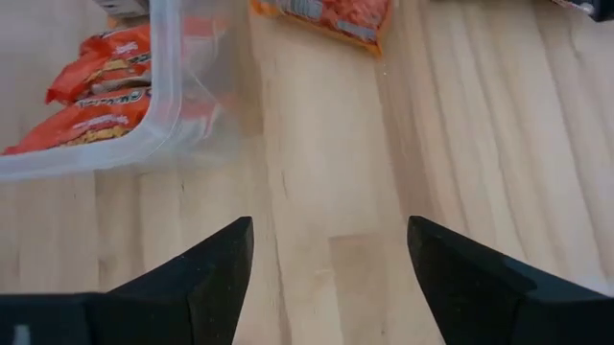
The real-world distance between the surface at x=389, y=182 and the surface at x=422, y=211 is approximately 36 millimeters.
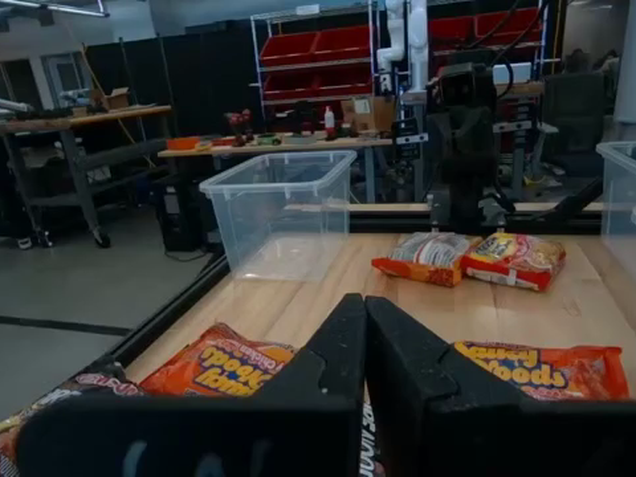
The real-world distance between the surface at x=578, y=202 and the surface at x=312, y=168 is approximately 446 millimeters.
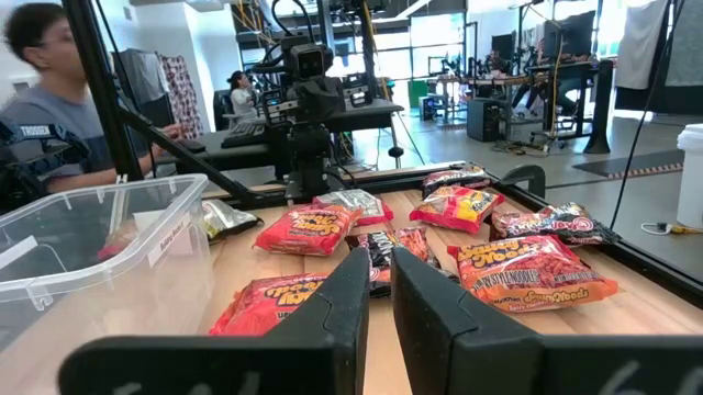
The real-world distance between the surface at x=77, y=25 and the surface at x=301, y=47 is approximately 387 millimeters.
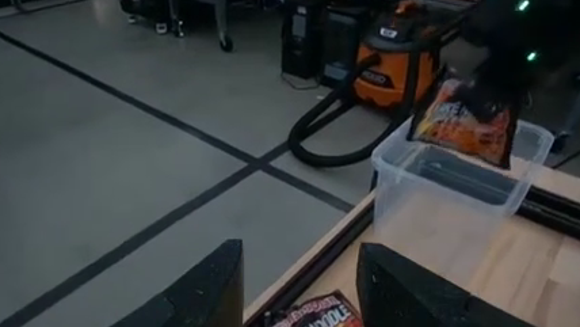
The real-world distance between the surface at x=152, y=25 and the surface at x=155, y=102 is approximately 1621 millimeters.
